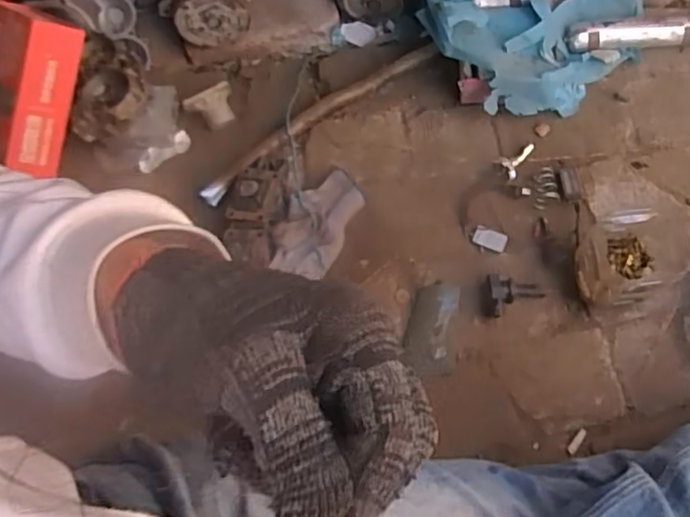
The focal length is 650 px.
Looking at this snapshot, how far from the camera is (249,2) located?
1.00m

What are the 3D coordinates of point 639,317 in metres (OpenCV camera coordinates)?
(0.383, 0.080, 0.804)

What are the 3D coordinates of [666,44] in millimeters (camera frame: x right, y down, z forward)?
(499, -331, 898)

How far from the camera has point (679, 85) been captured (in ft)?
2.93

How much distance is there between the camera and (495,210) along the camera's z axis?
883 mm

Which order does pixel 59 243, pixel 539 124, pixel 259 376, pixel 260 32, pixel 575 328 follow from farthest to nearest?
pixel 260 32 > pixel 539 124 > pixel 575 328 > pixel 59 243 > pixel 259 376

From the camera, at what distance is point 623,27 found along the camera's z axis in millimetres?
888

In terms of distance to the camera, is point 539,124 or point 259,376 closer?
point 259,376

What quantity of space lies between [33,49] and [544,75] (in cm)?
64.3

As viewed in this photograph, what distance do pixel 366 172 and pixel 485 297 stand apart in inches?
10.22

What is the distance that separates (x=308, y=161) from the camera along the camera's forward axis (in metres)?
0.97

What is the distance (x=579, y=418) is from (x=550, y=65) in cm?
48.6

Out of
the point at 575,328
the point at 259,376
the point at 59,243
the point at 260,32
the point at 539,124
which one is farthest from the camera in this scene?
the point at 260,32

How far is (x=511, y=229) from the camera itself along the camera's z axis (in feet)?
2.86

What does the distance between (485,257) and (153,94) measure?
53.3 cm

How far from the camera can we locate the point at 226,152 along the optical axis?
0.98 meters

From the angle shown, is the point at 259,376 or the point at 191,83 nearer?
the point at 259,376

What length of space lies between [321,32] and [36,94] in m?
0.39

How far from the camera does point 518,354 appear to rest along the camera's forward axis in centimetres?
81.5

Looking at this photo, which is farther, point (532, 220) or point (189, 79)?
point (189, 79)

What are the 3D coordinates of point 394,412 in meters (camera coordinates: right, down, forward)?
(0.019, 0.053, 0.238)

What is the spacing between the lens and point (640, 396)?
0.78 metres

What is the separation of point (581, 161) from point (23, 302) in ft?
2.44
